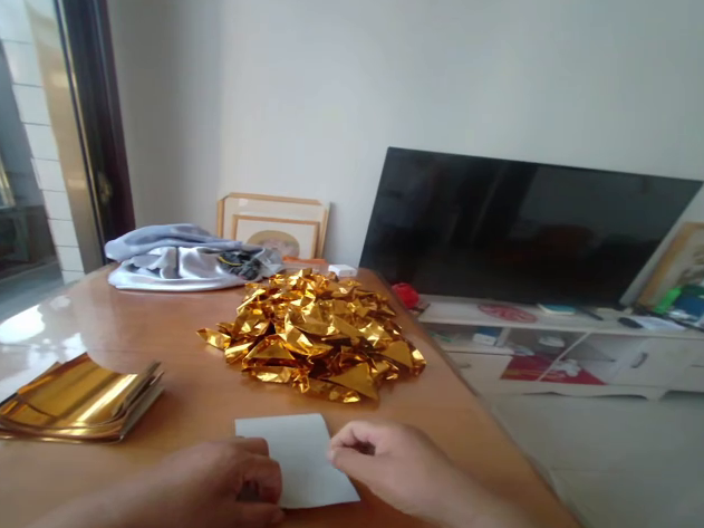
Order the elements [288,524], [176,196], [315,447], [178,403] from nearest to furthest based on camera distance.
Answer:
[288,524], [315,447], [178,403], [176,196]

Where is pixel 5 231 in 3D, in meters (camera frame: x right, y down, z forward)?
(-1.533, -0.197, 1.458)

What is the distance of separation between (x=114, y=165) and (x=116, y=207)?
7.58 inches

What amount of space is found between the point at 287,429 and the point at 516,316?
1.518 meters

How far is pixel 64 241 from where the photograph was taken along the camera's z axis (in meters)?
1.355

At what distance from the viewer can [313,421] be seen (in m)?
0.383

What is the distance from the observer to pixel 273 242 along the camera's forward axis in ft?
5.328

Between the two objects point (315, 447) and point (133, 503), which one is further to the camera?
point (315, 447)

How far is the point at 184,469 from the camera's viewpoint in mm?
223

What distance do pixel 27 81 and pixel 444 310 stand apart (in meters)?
1.780

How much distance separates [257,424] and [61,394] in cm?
23.1

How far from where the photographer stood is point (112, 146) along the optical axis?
121.6 cm

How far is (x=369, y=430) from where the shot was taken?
0.290 m

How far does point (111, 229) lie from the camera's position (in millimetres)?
1301

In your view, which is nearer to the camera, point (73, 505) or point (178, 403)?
point (73, 505)

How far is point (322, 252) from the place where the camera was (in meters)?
1.679

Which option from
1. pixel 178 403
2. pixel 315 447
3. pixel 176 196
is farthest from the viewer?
pixel 176 196

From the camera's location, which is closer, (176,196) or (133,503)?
(133,503)

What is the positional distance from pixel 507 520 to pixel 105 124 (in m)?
1.555

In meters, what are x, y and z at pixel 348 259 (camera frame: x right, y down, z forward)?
(-0.020, -0.020, 1.604)

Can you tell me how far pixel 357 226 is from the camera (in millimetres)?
1562

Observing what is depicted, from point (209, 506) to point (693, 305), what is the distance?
8.238ft

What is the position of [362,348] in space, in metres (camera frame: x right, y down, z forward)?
(0.018, 0.180, 0.555)
